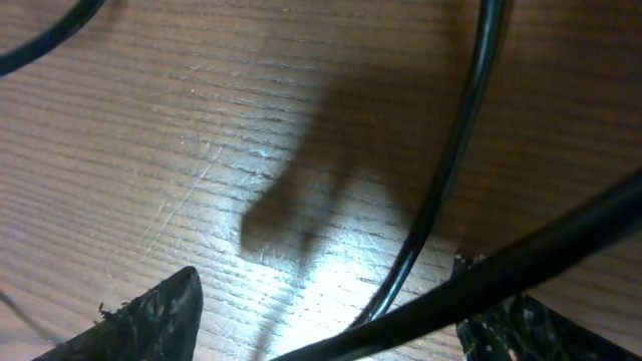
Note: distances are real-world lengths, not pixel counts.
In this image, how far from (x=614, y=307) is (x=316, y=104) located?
10.1cm

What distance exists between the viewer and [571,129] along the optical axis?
0.267ft

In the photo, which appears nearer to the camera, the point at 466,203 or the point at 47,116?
the point at 466,203

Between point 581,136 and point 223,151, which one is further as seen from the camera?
point 223,151

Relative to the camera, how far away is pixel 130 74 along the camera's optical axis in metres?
0.105

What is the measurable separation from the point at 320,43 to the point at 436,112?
1.46 inches

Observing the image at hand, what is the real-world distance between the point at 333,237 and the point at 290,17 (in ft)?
0.217

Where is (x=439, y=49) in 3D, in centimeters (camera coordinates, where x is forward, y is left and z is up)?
(8.4, -3.1, 3.3)

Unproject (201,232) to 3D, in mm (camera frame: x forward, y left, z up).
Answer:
(115, 41, -19)

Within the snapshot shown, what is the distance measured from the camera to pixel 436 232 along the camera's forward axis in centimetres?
9.6

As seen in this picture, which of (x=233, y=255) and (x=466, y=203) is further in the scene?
(x=233, y=255)

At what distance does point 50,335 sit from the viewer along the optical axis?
15.0 cm

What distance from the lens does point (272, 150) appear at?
101mm

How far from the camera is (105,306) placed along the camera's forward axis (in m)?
0.136

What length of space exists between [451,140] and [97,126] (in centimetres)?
11.7

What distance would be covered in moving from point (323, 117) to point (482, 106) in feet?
0.140

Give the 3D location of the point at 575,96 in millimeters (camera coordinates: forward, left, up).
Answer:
(79, -63, 20)

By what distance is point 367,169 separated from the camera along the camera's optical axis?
0.096 m

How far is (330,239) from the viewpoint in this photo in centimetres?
10.4

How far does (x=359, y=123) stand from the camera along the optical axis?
3.67 inches

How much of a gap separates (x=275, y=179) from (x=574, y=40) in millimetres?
86
